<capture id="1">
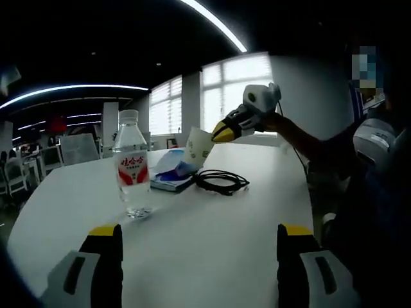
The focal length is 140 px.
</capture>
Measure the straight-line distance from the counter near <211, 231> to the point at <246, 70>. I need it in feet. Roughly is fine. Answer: 10
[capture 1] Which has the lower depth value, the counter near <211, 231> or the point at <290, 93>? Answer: counter near <211, 231>
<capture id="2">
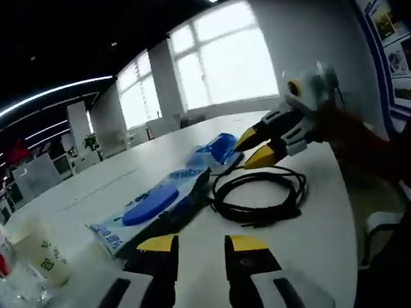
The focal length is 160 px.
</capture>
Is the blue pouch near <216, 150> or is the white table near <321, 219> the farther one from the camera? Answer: blue pouch
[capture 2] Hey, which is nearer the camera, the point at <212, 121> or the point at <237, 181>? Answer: point at <237, 181>
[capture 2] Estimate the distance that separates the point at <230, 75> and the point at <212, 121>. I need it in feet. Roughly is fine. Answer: 4
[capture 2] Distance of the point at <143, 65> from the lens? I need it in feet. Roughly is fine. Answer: 11
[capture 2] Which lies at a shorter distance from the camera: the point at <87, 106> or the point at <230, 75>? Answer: point at <230, 75>
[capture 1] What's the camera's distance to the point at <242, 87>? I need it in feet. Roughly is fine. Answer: 8
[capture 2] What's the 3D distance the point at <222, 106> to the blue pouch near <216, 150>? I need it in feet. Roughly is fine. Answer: 8
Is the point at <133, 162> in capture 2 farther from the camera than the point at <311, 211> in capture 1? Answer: yes
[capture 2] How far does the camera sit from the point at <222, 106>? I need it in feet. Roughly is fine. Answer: 8
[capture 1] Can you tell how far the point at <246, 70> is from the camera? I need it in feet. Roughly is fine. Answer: 7
